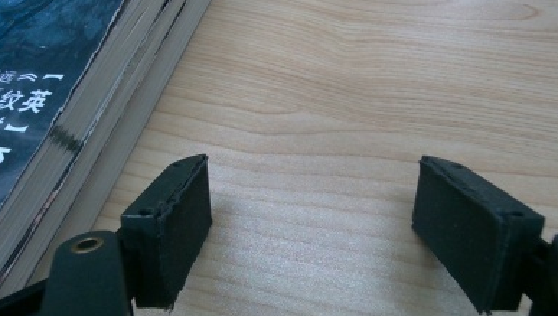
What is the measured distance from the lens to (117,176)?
113mm

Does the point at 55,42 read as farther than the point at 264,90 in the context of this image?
No

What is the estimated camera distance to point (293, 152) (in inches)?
4.67

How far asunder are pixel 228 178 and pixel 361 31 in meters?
0.097

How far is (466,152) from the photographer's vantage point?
11.7 cm

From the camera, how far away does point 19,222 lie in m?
0.076

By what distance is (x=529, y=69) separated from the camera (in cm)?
13.7

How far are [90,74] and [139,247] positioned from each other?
58 millimetres

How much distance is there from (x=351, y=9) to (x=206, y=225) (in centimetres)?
12.8

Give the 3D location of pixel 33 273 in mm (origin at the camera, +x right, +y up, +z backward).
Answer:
(-63, -30, -82)

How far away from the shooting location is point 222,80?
0.137m

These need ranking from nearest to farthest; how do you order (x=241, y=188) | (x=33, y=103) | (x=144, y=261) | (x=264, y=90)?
(x=144, y=261) → (x=33, y=103) → (x=241, y=188) → (x=264, y=90)

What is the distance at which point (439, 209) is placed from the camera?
0.078 metres

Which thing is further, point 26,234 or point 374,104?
point 374,104

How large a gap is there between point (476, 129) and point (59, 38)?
0.152 metres

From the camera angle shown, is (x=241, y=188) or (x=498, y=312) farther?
(x=241, y=188)

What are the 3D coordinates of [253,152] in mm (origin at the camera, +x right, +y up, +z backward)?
(-10, 2, -119)

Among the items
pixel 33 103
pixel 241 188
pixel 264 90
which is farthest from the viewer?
pixel 264 90

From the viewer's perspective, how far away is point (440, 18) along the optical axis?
155 millimetres

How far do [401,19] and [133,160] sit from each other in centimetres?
14.0

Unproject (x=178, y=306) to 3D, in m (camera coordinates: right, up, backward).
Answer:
(-0.030, -0.044, -0.093)

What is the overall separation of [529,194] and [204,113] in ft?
0.410

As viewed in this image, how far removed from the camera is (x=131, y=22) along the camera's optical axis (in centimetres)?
10.4
